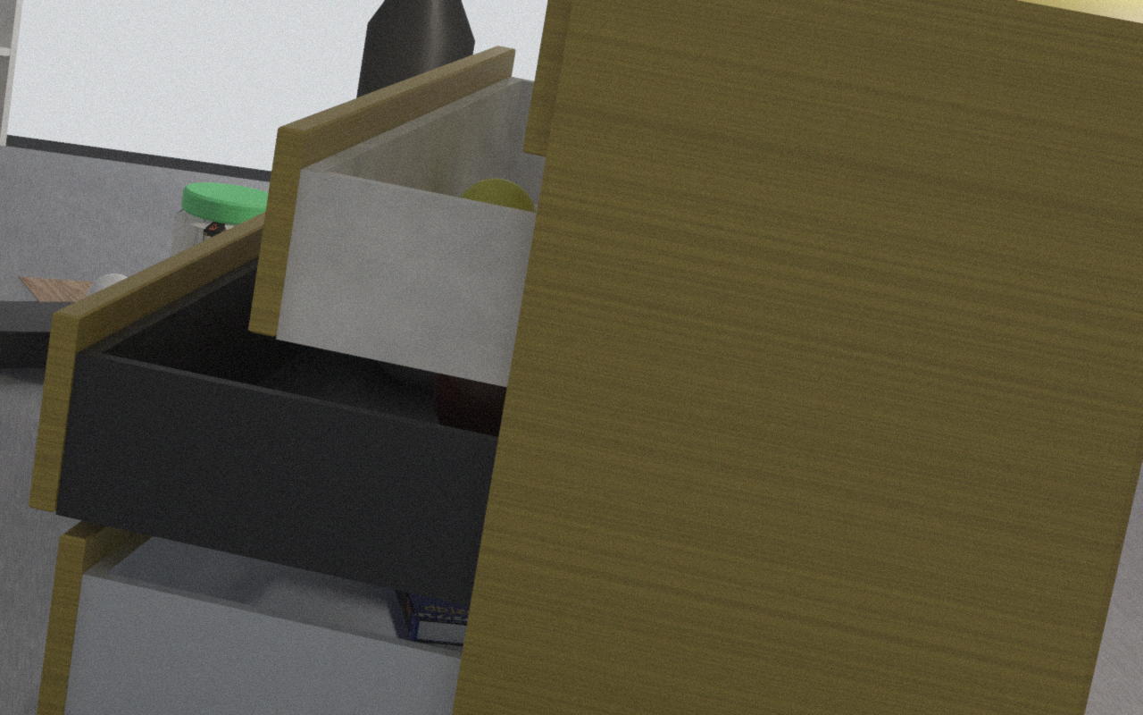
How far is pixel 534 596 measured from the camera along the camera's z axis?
106.7cm

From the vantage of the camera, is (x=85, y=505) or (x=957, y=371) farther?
(x=85, y=505)

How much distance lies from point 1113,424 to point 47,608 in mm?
567

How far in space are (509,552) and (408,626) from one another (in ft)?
0.895

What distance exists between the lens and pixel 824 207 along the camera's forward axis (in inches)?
39.92

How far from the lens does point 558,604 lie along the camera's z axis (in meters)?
1.066

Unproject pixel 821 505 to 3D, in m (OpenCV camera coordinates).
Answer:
(0.102, 0.061, 1.038)

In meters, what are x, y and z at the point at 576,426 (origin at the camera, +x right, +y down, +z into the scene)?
(0.002, 0.029, 1.049)

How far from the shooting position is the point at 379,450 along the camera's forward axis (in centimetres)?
107.7

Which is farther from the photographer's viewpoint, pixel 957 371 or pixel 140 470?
pixel 140 470

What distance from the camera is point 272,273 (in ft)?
3.504

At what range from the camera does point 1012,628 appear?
1.034m

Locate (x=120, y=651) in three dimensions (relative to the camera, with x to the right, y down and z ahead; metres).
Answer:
(-0.199, 0.130, 1.116)

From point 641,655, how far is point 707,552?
2.11 inches

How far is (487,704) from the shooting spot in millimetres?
1080

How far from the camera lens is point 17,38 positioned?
2.769 metres

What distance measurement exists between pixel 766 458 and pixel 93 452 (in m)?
0.294

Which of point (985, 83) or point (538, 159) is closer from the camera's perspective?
point (985, 83)

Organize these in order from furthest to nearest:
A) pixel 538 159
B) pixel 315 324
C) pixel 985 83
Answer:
pixel 538 159, pixel 315 324, pixel 985 83

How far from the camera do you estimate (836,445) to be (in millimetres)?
1032

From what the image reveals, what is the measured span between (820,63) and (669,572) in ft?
0.721

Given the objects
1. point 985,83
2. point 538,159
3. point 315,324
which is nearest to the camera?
point 985,83

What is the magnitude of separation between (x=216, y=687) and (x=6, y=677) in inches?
5.34
